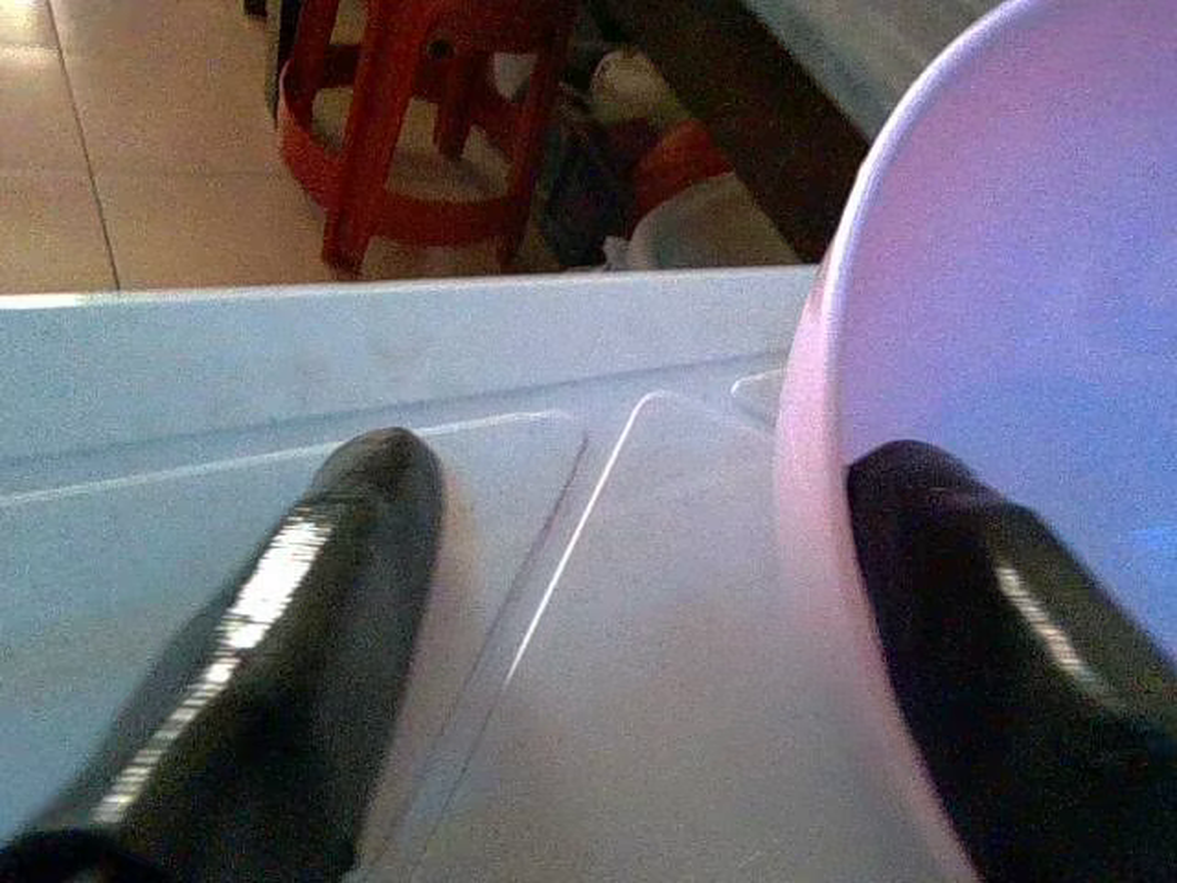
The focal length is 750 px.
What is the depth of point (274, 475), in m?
0.102
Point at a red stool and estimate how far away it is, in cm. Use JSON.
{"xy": [394, 59], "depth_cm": 82.9}
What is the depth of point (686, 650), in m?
0.113
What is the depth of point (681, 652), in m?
0.113
